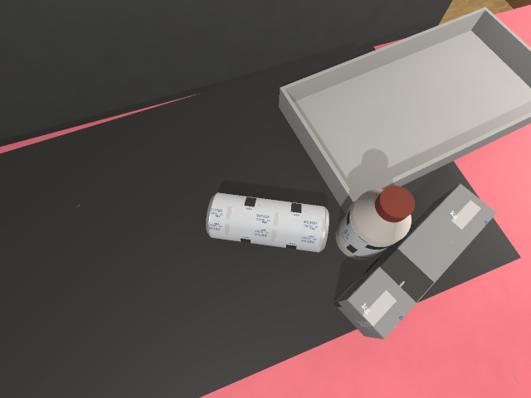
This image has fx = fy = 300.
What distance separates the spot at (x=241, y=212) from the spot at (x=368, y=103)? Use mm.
~261 millimetres
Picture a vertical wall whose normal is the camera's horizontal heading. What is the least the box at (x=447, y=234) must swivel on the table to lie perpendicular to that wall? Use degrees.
~49 degrees
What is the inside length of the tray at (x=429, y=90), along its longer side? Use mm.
~345 millimetres
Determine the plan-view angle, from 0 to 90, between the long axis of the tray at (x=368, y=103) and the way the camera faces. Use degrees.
~65 degrees
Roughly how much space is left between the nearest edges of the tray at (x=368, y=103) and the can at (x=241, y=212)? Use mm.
~29 millimetres
